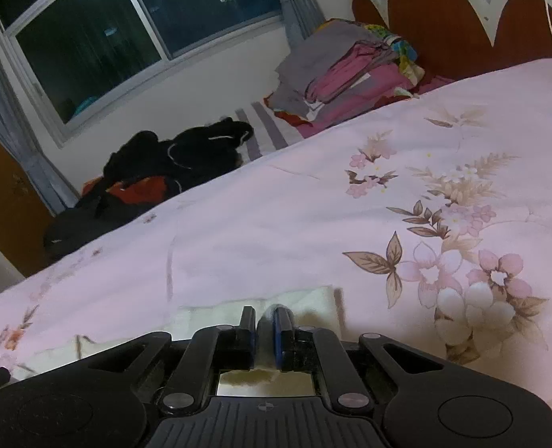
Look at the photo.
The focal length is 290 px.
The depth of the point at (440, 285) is 0.19 m.
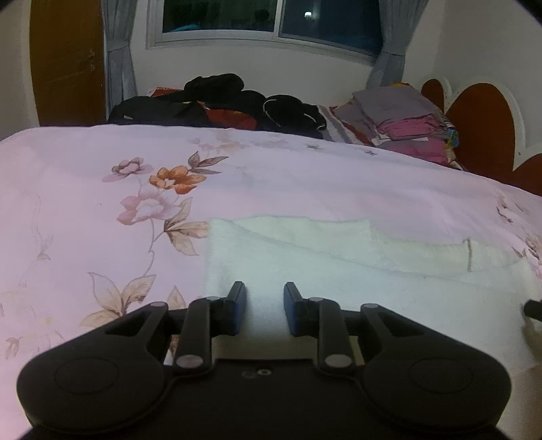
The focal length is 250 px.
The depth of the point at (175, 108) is 0.88 m.
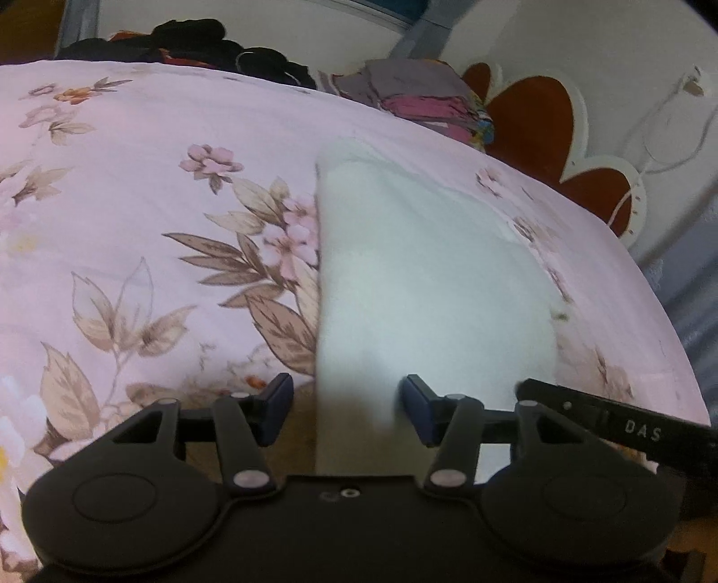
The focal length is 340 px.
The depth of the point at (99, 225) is 0.15 m.
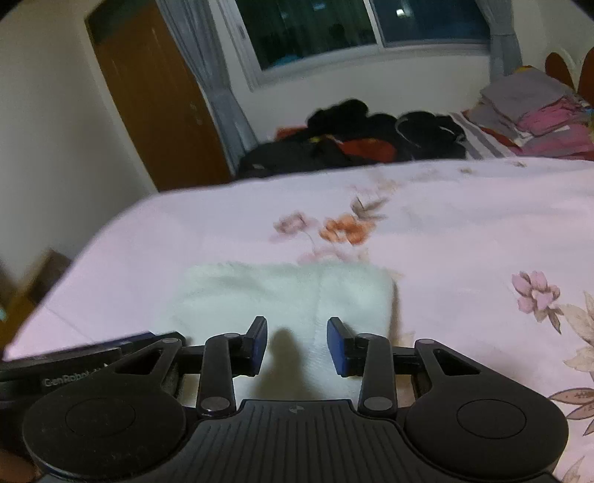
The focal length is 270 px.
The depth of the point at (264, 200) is 0.38 m.
